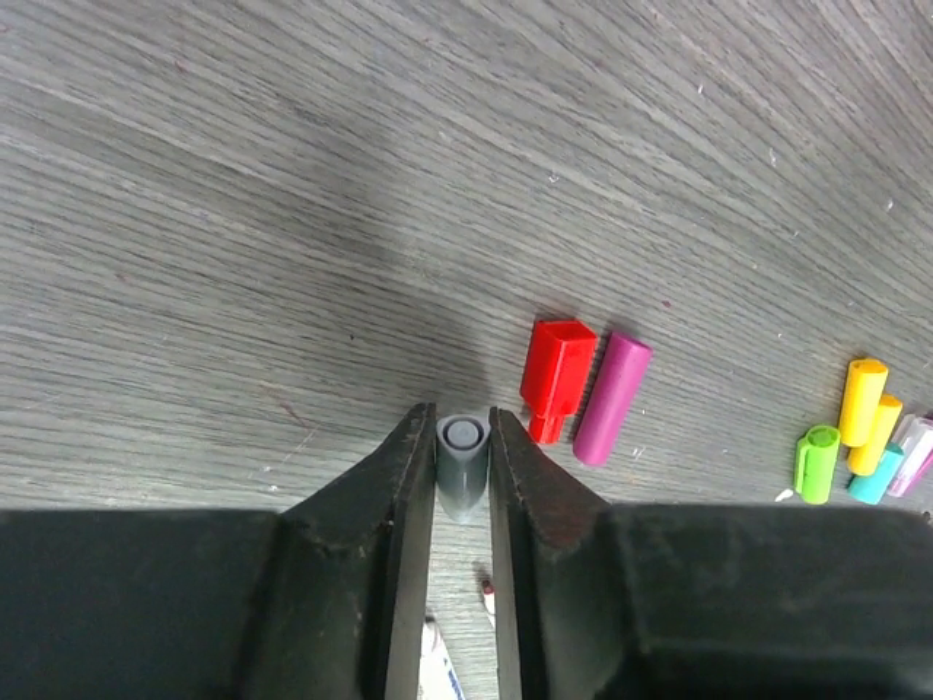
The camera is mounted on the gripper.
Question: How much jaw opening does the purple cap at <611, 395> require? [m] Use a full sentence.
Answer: Width-wise, the purple cap at <611, 395> comes in at 0.011 m.

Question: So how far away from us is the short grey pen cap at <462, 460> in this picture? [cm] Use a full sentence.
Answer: Relative to the camera, the short grey pen cap at <462, 460> sits at a depth of 12.2 cm.

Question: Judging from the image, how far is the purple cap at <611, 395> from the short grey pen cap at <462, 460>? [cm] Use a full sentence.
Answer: The segment joining the purple cap at <611, 395> and the short grey pen cap at <462, 460> has a length of 5.8 cm.

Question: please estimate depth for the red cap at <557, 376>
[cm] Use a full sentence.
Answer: In this image, the depth of the red cap at <557, 376> is roughly 14.6 cm.

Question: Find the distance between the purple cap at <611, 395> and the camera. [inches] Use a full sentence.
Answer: From the lens, the purple cap at <611, 395> is about 6.3 in away.

